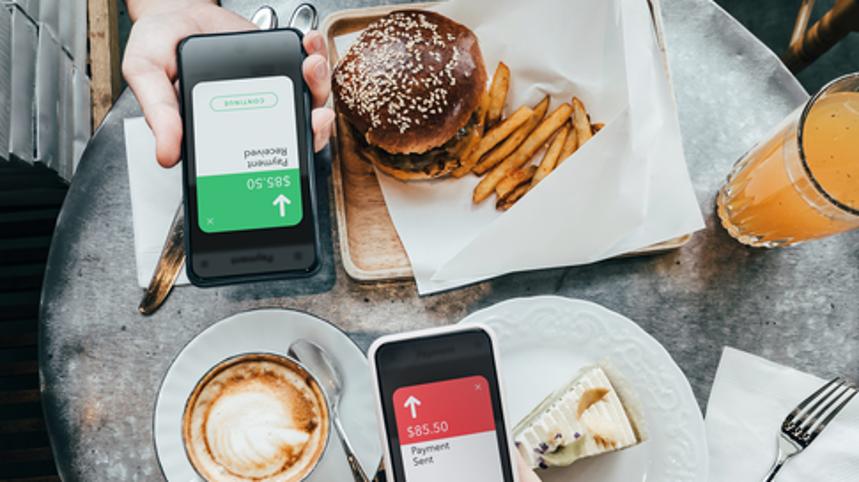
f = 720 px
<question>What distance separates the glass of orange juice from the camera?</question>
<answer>43.6cm.</answer>
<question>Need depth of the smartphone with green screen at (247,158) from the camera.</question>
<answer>42.3cm.</answer>
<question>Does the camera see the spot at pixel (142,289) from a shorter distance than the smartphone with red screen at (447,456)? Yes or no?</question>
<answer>No.</answer>
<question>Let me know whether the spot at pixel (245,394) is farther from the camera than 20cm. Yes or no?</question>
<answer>Yes.</answer>
